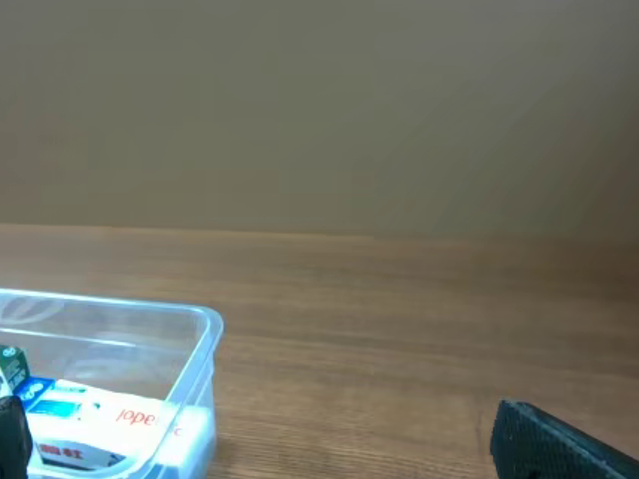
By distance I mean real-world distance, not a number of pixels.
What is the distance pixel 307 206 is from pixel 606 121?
35.1 centimetres

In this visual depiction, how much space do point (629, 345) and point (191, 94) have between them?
52.4cm

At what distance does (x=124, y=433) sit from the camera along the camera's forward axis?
0.283 m

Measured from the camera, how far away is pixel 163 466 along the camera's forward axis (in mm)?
213

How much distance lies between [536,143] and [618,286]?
0.582 feet

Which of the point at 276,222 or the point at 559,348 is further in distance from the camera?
the point at 276,222

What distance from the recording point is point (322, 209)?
63.7 cm

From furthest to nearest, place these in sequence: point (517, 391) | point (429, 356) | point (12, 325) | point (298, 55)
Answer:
point (298, 55) > point (429, 356) > point (517, 391) > point (12, 325)

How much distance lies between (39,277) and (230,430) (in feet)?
1.148

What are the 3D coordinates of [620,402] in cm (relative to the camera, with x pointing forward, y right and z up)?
(36.8, 21.7, -11.8)

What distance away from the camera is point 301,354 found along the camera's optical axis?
413 mm

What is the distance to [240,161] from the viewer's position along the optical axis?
62.1cm

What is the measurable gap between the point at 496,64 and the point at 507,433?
1.734 ft

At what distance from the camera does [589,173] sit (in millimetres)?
587

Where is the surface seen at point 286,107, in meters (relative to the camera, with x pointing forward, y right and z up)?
(0.586, -0.041, 0.160)

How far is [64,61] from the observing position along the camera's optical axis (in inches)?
22.99

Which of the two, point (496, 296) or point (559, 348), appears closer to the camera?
point (559, 348)

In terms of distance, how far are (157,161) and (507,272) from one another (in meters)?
0.453

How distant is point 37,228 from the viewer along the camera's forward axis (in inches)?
26.56

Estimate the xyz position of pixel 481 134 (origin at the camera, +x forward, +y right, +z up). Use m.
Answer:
(0.579, 0.185, 0.121)

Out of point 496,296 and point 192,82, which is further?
point 192,82

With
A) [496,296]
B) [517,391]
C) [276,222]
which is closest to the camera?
[517,391]

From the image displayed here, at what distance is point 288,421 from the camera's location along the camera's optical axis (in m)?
0.343
